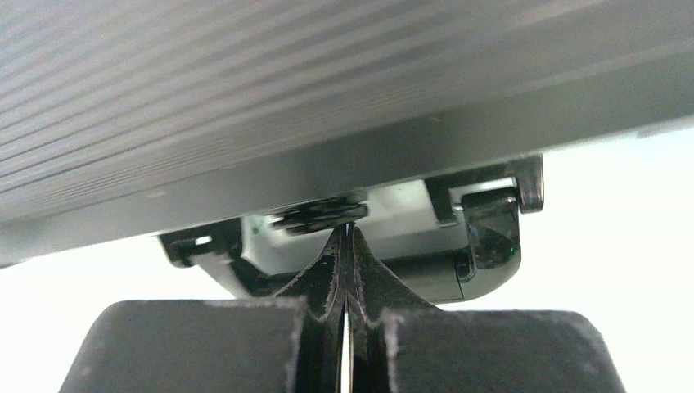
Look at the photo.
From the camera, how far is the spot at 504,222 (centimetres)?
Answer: ~12.0 cm
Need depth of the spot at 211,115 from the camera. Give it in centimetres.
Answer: ~9.5 cm
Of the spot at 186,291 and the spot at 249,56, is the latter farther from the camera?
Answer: No
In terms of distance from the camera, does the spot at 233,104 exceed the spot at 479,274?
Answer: No
